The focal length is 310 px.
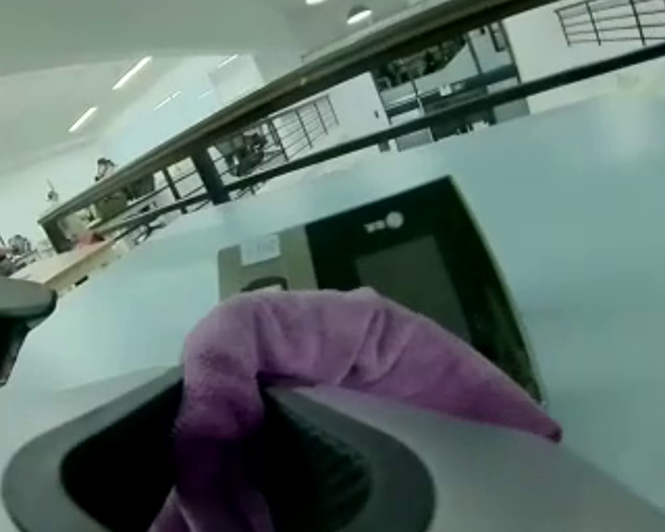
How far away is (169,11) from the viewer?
238.1 cm

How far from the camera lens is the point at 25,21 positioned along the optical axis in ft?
3.618

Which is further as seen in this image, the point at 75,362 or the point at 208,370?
the point at 75,362

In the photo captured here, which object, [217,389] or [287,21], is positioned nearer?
[217,389]

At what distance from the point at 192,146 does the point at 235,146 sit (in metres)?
3.447

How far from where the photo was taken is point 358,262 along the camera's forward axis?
0.183 metres

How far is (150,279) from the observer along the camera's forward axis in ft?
1.651

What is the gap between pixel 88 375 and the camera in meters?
0.285

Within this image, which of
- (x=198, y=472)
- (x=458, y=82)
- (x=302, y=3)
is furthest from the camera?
(x=458, y=82)

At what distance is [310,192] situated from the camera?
655 mm

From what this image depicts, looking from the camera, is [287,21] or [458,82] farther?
[458,82]

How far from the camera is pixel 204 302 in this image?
1.226 feet

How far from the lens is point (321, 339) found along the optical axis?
4.52 inches

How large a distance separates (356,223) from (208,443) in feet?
0.458

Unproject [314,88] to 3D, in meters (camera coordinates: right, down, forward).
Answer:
(-0.023, -0.448, 0.734)

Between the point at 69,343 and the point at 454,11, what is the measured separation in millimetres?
975

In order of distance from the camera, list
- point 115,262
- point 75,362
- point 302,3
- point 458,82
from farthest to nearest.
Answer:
point 458,82, point 302,3, point 115,262, point 75,362

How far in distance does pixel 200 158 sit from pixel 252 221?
0.490 metres

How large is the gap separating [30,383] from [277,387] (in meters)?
0.426

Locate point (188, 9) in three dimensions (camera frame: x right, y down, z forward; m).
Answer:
(-1.474, -2.985, 2.615)

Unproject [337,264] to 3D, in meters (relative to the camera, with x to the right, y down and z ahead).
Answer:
(0.003, -0.001, 0.185)

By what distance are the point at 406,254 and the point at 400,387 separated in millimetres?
77

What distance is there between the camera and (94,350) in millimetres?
330
